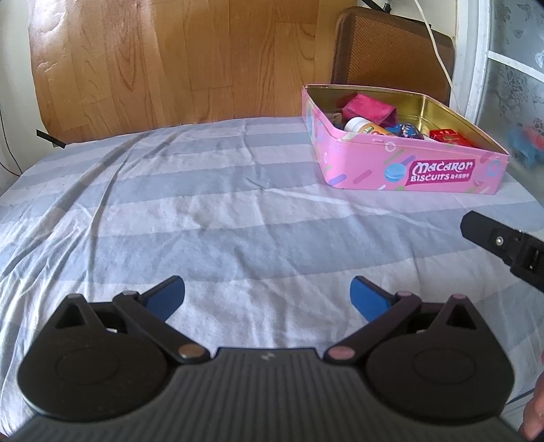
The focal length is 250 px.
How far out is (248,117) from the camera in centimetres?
53.1

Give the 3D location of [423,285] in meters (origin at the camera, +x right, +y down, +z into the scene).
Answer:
(0.133, 0.057, 0.180)

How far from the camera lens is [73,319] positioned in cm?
6.7

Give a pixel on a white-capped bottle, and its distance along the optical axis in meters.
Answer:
(361,126), 0.318 meters

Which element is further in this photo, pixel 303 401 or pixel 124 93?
pixel 124 93

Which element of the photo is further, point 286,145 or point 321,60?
point 321,60

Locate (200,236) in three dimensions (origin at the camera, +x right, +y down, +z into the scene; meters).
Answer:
(-0.062, 0.017, 0.233)

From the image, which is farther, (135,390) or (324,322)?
(324,322)

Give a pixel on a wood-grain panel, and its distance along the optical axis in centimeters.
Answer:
(176, 68), 42.4 centimeters

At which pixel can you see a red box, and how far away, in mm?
(448, 136), 364 mm

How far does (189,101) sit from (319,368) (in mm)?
545

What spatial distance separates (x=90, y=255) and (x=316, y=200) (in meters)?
0.247

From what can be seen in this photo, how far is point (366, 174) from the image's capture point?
271mm

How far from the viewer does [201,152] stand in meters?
0.375

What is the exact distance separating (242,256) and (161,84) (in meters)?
0.431

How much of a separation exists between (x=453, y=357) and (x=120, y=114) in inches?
24.47

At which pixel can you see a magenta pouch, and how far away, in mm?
(369, 108), 432 mm

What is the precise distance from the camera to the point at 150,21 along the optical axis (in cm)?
34.2

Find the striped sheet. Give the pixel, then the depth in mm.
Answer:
[204,210], 262 mm

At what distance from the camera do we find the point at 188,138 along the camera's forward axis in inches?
16.94

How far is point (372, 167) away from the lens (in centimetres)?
26.4

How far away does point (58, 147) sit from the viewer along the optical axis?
47.7 cm
